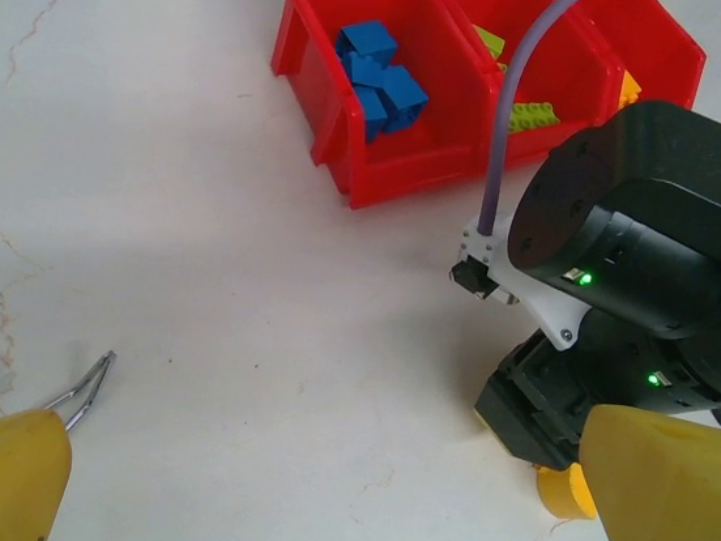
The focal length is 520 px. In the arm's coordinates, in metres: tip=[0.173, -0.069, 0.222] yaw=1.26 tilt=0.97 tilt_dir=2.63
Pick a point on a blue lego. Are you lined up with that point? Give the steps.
Blue lego: pixel (402, 97)
Where the gripper would land if it went straight down: (219, 489)
Offset right in the picture ~ 0.115 m
Offset up in the picture ~ 0.270 m
Picture right, in the arm's axes = (cos(yaw), sin(yaw)) = (cos(1.26), sin(1.26)) = (0.306, 0.952)
Picture up, in the arm's axes = (-sin(yaw), cos(yaw)) = (-0.952, 0.306)
Move = offset right * picture right + offset up * picture up = 0.115 * (0.306, 0.952) + 0.270 * (-0.952, 0.306) = (-0.222, 0.192) m
New position = tip + move = (0.173, -0.069) + (-0.222, 0.192) = (-0.049, 0.123) m
Length of the move = sqrt((-0.222)**2 + 0.192**2) = 0.294 m
Lined up (within 0.02 m)? 0.294 >= 0.02, so no
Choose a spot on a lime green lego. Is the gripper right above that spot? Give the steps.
Lime green lego: pixel (528, 114)
Where the gripper would land if it went straight down: (219, 489)
Offset right in the picture ~ 0.237 m
Offset up in the picture ~ 0.289 m
Picture right, in the arm's axes = (cos(yaw), sin(yaw)) = (cos(1.26), sin(1.26)) = (0.306, 0.952)
Picture up, in the arm's axes = (-sin(yaw), cos(yaw)) = (-0.952, 0.306)
Move = offset right * picture right + offset up * picture up = 0.237 * (0.306, 0.952) + 0.289 * (-0.952, 0.306) = (-0.203, 0.314) m
New position = tip + move = (0.173, -0.069) + (-0.203, 0.314) = (-0.030, 0.245) m
Length of the move = sqrt((-0.203)**2 + 0.314**2) = 0.374 m
Lined up (within 0.02 m)? 0.374 >= 0.02, so no
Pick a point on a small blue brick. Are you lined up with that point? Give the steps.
Small blue brick: pixel (368, 38)
Where the gripper would land if it went straight down: (219, 489)
Offset right in the picture ~ 0.090 m
Offset up in the picture ~ 0.327 m
Picture right, in the arm's axes = (cos(yaw), sin(yaw)) = (cos(1.26), sin(1.26)) = (0.306, 0.952)
Picture up, in the arm's axes = (-sin(yaw), cos(yaw)) = (-0.952, 0.306)
Move = offset right * picture right + offset up * picture up = 0.090 * (0.306, 0.952) + 0.327 * (-0.952, 0.306) = (-0.284, 0.186) m
New position = tip + move = (0.173, -0.069) + (-0.284, 0.186) = (-0.111, 0.117) m
Length of the move = sqrt((-0.284)**2 + 0.186**2) = 0.339 m
Lined up (within 0.02 m)? 0.339 >= 0.02, so no
